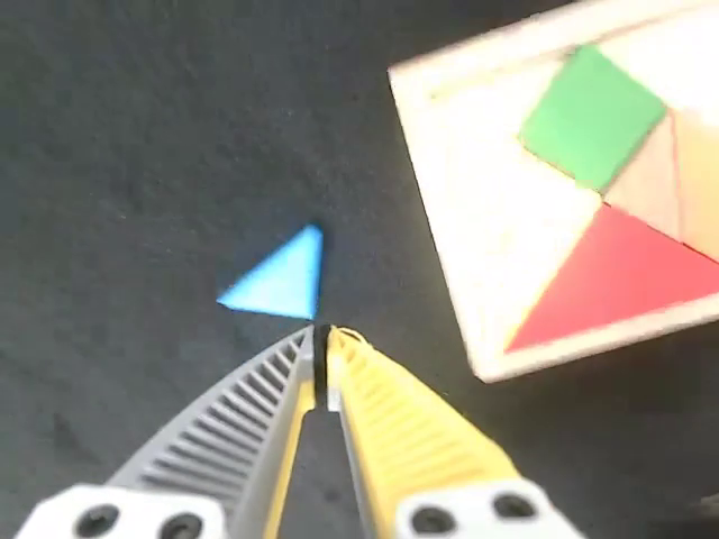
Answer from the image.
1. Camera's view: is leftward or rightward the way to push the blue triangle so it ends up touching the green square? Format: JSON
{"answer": "rightward"}
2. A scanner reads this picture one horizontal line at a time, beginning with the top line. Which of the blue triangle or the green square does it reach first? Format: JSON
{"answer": "the green square"}
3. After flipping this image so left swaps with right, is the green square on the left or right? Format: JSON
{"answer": "left"}
